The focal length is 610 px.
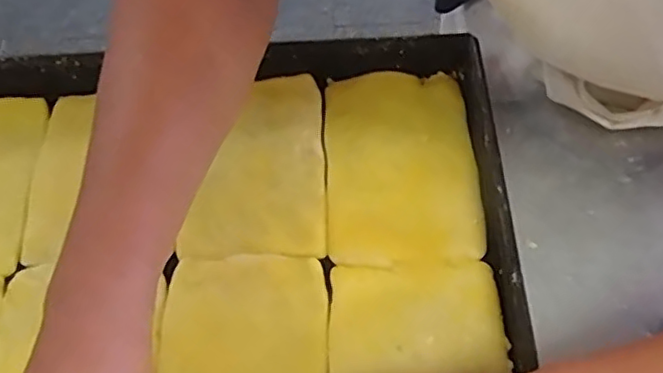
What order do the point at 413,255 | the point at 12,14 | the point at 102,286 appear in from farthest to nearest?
the point at 12,14
the point at 413,255
the point at 102,286

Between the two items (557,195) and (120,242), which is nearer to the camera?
(120,242)

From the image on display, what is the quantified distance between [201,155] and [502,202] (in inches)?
6.88

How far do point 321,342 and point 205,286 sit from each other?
7.8 centimetres

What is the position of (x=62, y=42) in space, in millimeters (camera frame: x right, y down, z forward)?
(-726, -387, 1712)

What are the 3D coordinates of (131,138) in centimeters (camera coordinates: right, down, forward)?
(-9.5, -2.2, 29.8)

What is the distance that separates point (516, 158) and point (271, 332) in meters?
0.201

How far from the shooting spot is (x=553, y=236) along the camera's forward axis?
1.257ft

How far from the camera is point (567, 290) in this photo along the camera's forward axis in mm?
362

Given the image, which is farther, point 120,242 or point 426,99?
point 426,99

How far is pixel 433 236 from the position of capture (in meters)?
0.384

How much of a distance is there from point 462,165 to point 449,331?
0.118 m

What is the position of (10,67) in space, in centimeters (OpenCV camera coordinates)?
(-22.3, -8.2, 44.0)

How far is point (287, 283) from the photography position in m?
0.371

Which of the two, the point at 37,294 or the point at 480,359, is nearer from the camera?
the point at 480,359

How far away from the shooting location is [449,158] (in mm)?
416

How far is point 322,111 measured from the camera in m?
0.439

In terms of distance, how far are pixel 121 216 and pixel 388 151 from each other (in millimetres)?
199

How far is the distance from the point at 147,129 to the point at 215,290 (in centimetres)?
11.4

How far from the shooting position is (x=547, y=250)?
0.379 m

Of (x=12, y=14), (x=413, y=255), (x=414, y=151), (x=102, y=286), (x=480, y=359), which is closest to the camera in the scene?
(x=102, y=286)

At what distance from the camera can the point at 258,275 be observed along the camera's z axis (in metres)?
0.373

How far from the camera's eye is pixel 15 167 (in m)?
0.425
